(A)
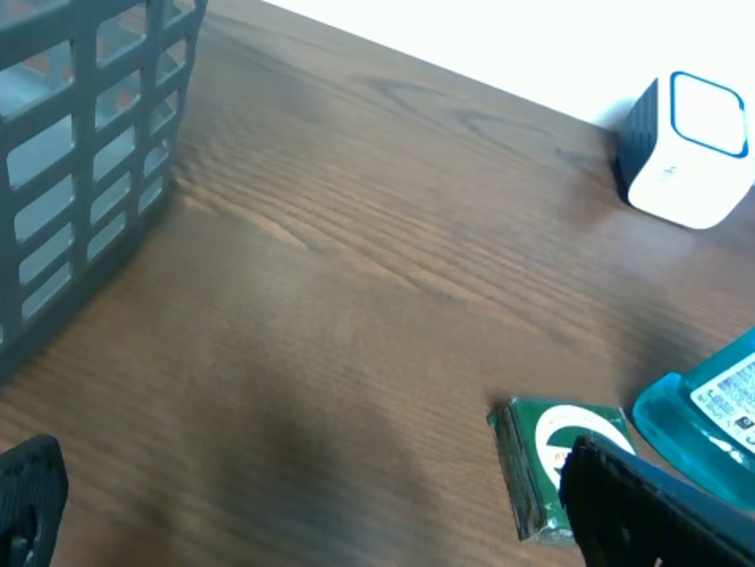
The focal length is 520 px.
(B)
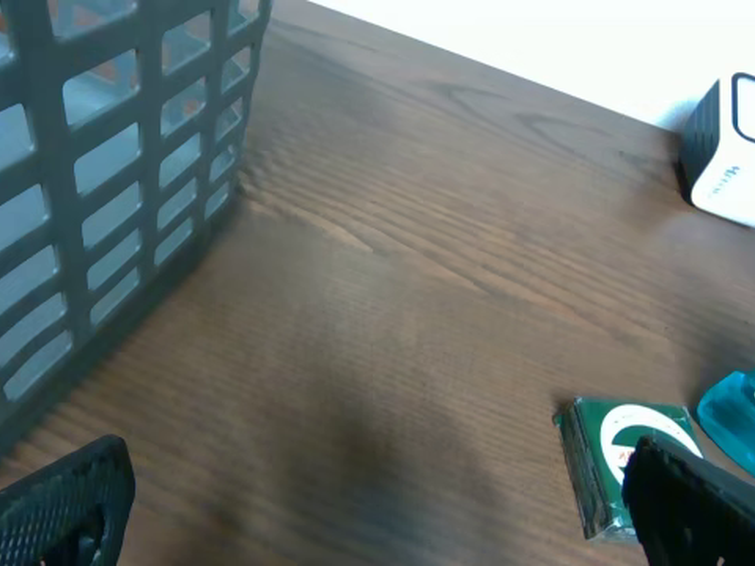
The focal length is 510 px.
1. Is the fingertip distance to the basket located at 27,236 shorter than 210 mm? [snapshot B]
Yes.
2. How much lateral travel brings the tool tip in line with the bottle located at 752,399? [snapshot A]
208 mm to the right.
